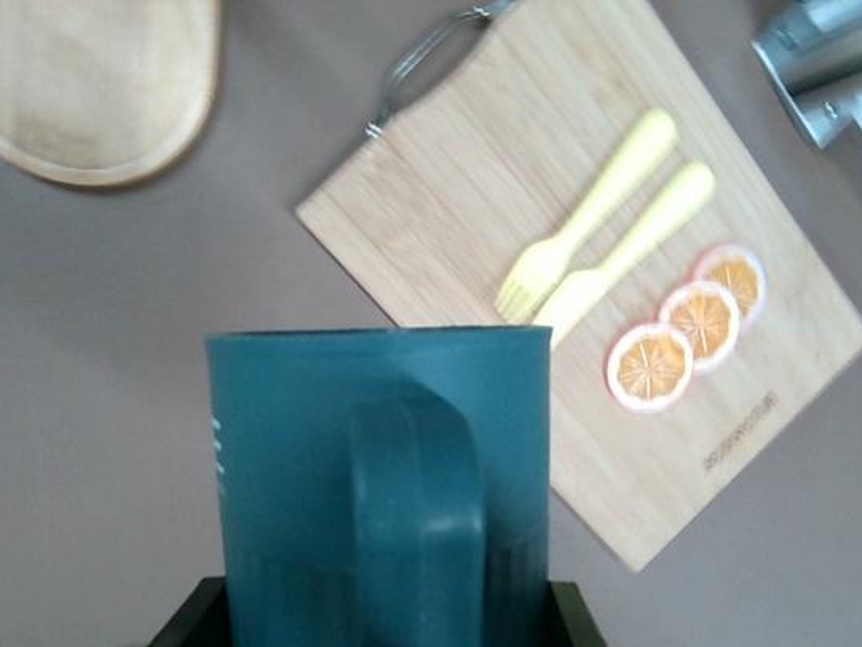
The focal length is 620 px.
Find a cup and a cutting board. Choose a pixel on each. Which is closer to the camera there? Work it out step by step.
Cup: at (313, 529), depth ≈ 11.0 cm
Cutting board: at (471, 178), depth ≈ 35.9 cm
Compare the depths: 11.0 < 35.9
Closer: cup
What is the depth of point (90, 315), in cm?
34.6
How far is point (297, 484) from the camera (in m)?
0.109
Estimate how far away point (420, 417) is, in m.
0.099
